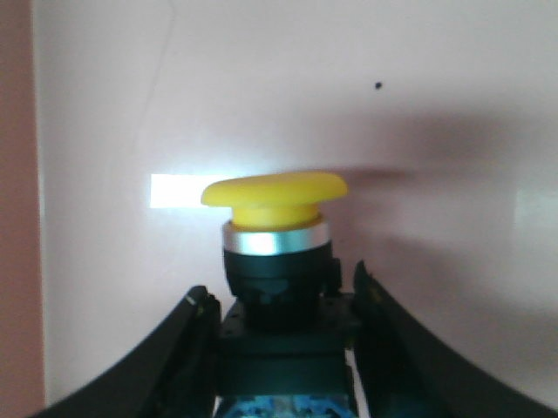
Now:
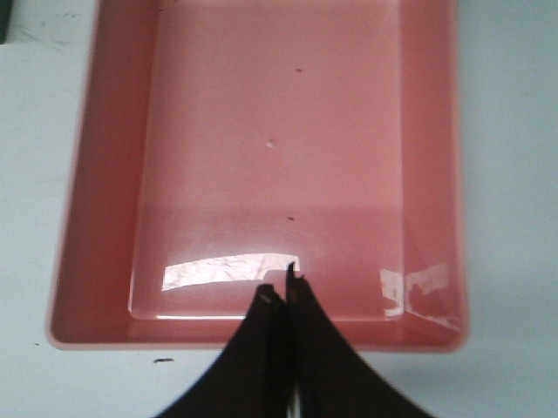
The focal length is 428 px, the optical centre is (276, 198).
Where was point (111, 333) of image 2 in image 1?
out of view
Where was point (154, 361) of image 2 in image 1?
out of view
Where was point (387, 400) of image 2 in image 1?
on the gripper
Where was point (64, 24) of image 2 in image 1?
out of view
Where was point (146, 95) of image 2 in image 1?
[28, 153]
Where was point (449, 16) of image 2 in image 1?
out of view
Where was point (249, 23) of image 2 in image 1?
out of view
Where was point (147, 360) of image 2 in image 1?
out of view
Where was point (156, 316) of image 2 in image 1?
out of view
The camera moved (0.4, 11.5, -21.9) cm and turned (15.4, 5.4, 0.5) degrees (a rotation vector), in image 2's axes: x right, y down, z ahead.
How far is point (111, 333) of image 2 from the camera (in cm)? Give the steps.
In image 1: out of view, so can't triangulate
Depth ≈ 28.0 cm
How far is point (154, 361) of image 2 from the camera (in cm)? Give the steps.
In image 1: out of view, so can't triangulate
Depth ≈ 33.5 cm
